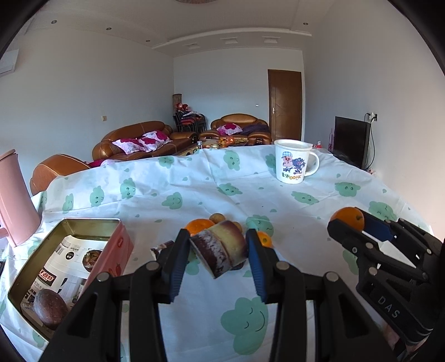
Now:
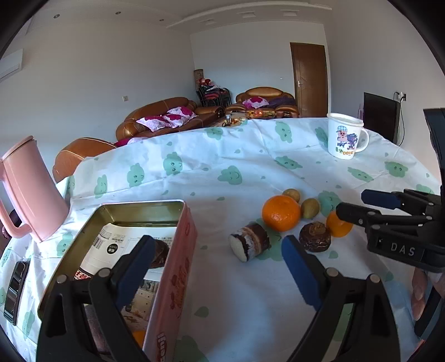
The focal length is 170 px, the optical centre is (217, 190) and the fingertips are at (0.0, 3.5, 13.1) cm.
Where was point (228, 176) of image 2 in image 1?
[171, 201]
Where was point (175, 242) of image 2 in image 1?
[105, 250]
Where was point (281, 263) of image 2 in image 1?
[193, 277]
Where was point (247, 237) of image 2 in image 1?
[161, 251]
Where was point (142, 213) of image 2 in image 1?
[95, 228]
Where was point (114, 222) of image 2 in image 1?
[74, 234]
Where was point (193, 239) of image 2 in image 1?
[127, 250]
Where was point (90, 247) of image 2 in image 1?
[53, 253]
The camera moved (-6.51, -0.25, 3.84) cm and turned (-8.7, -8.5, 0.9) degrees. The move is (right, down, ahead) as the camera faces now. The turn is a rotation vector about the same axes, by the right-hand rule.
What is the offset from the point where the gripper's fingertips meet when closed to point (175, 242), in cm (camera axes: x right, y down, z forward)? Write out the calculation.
Match in image 1: (105, 250)
Lens distortion: too large to triangulate
Depth ≈ 14.4 cm
Right of the camera ≈ -3.8 cm
Down from the camera ≈ 4.6 cm
Offset = (right, down, depth) − fingertips = (-3.8, 4.6, 14.4) − (0.0, 3.5, 13.1) = (-3.8, 1.1, 1.3) cm
Between the fingers? maybe
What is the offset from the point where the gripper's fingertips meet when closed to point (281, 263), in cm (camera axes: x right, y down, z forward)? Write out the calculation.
Match in image 1: (193, 277)
Lens distortion: too large to triangulate
Depth ≈ 15.7 cm
Right of the camera ≈ 6.6 cm
Down from the camera ≈ 7.6 cm
Offset = (right, down, depth) − fingertips = (6.6, 7.6, 15.7) − (0.0, 3.5, 13.1) = (6.6, 4.1, 2.6) cm
Between the fingers? no
